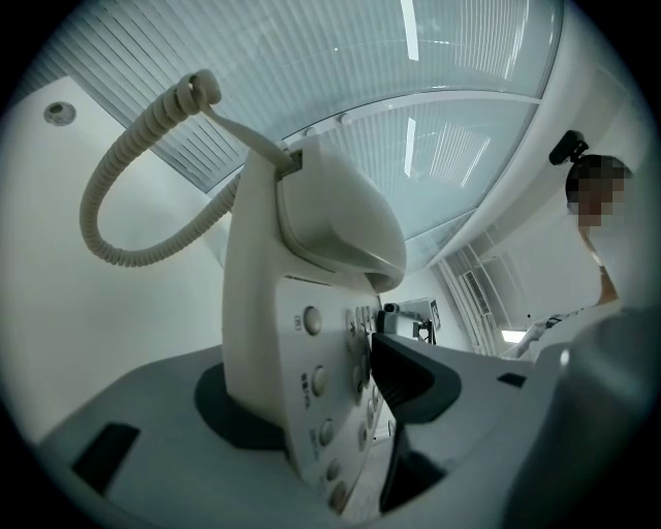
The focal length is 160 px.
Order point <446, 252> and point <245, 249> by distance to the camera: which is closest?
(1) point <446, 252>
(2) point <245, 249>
2

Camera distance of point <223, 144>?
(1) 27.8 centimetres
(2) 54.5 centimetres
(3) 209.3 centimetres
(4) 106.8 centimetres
1

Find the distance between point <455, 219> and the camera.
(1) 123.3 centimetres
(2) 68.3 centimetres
1

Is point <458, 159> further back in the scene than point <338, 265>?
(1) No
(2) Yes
2

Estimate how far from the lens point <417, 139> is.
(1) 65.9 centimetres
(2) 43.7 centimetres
2

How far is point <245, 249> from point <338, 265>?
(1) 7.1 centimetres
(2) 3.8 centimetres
2

